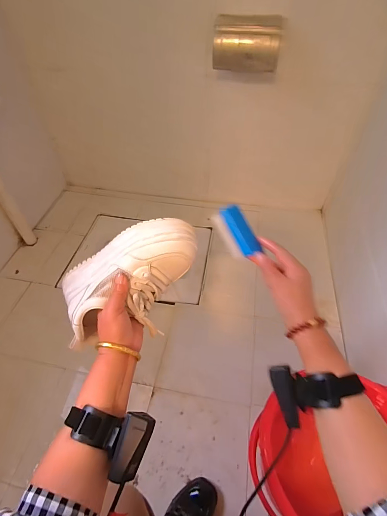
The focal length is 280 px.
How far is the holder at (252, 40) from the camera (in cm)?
90.4
